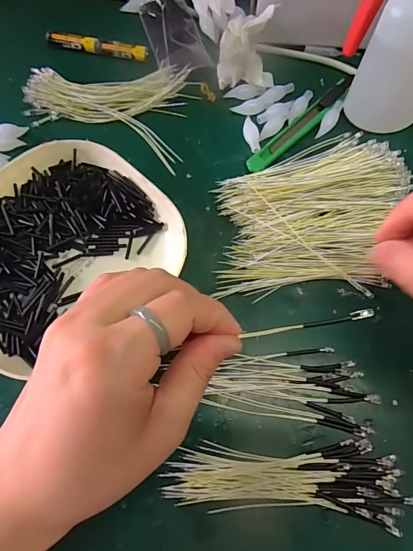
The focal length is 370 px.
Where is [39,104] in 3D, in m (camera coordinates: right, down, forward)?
(-0.128, -0.131, 0.281)

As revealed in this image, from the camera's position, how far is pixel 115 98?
0.927 ft

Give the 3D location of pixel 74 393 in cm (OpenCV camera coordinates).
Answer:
(-4.2, 3.8, 11.7)

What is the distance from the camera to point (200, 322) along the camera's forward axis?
14.5 centimetres

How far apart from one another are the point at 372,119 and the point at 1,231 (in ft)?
0.891

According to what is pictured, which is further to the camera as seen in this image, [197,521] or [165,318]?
[197,521]

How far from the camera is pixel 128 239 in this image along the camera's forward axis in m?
0.247

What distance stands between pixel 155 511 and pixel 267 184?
0.205 m

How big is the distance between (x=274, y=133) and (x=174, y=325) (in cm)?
19.6

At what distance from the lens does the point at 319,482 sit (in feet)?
0.633

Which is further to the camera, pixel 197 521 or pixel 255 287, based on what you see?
pixel 255 287

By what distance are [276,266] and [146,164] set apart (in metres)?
0.122

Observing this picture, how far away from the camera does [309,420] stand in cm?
20.9

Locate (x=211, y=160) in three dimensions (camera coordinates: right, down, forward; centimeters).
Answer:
(0.4, -8.5, 27.2)

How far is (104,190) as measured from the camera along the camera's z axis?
247 mm

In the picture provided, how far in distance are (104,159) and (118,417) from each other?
18.7 centimetres

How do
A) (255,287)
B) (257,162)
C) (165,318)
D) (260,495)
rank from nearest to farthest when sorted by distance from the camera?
(165,318) → (260,495) → (255,287) → (257,162)

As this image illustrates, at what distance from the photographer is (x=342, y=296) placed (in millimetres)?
235

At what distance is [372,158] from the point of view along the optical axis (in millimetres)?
250

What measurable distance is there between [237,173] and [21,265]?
0.160m

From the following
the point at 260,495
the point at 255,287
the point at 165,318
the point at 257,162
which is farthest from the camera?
the point at 257,162

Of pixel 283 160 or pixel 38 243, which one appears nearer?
pixel 38 243

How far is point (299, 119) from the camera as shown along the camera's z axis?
0.916ft
